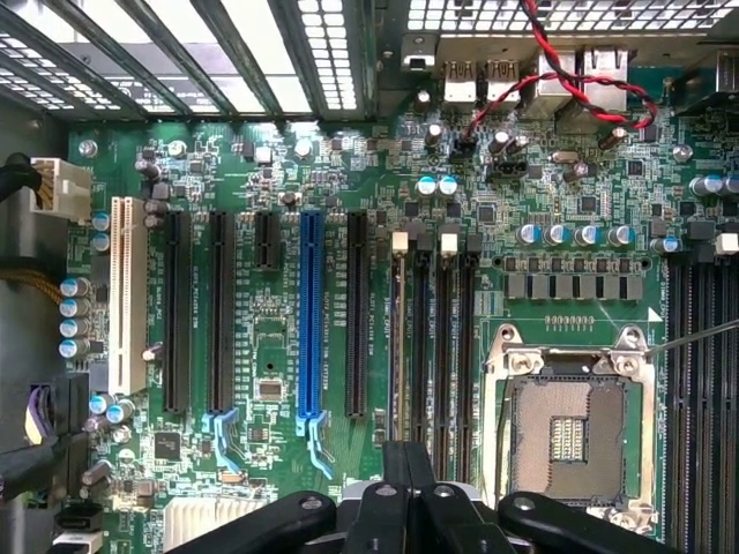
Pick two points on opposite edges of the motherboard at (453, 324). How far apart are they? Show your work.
True size: about 27.0 cm
Edges: (68, 335), (668, 319)
Size in pixels = sqrt((668 - 68)^2 + (335 - 319)^2) = 600 px
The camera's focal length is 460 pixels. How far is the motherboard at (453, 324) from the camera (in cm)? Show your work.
Distance = focal length * true size / size in pixels = 460 * 27.0 / 600 = 20.7 cm
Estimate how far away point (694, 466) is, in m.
0.202
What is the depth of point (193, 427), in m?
0.209
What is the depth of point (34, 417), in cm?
17.5
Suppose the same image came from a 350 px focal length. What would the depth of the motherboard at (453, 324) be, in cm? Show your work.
Distance = focal length * true size / size in pixels = 350 * 27.0 / 600 = 15.8 cm
